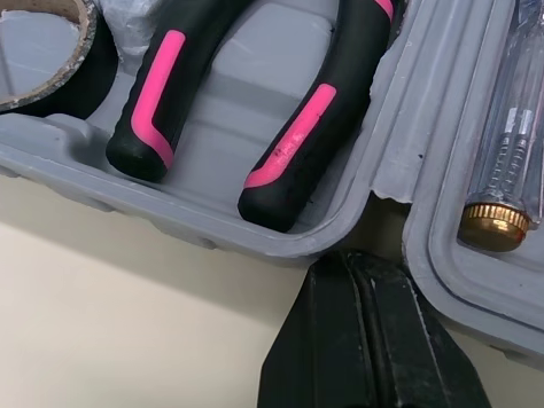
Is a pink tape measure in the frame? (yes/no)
No.
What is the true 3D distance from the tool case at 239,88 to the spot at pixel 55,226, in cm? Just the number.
5.5
